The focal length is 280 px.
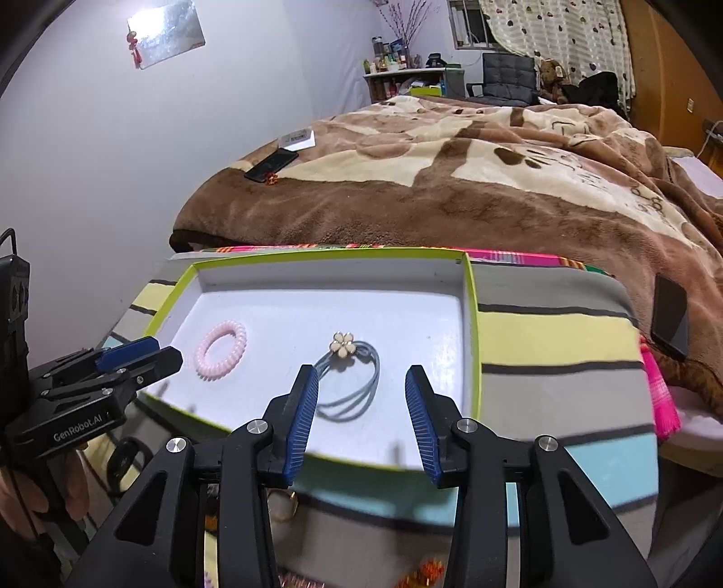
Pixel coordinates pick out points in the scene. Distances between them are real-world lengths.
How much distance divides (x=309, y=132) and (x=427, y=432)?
90.5 centimetres

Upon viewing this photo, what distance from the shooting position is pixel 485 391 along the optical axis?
0.508 feet

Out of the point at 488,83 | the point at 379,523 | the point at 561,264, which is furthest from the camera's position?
the point at 488,83

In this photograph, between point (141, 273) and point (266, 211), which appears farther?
point (141, 273)

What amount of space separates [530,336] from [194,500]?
0.678 feet

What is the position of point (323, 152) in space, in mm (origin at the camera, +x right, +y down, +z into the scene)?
(-101, -428, 699)

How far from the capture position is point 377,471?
0.135m

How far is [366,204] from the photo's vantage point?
433 millimetres

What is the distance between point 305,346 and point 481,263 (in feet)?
0.538

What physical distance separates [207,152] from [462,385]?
160.4 centimetres

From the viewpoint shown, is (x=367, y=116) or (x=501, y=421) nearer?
(x=501, y=421)

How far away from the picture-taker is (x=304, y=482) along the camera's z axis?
13.7 cm

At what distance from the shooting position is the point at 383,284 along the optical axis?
227 mm

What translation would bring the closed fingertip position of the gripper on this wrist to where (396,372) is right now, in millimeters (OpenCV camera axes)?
(23, 8, 45)

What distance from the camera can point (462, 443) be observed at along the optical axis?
7.0 centimetres

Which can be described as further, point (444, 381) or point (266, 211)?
point (266, 211)

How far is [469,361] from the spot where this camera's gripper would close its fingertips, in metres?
0.069

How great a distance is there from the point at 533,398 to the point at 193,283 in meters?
0.328

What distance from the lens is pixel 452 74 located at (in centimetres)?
151.3

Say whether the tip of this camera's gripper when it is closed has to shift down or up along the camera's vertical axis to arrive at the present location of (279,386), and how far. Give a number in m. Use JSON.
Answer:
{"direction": "down", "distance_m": 0.021}

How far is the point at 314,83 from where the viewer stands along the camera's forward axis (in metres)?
1.476

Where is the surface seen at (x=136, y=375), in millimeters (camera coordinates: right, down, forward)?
(-132, 42, 122)

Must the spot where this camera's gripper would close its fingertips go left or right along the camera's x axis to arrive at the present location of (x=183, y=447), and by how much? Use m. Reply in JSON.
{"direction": "left", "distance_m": 0.053}

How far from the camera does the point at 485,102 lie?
132.7 centimetres

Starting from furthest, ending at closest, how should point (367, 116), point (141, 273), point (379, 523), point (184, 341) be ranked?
point (141, 273)
point (367, 116)
point (184, 341)
point (379, 523)

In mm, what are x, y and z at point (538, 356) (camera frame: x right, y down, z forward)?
(122, 36, 159)

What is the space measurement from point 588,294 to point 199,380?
0.334 m
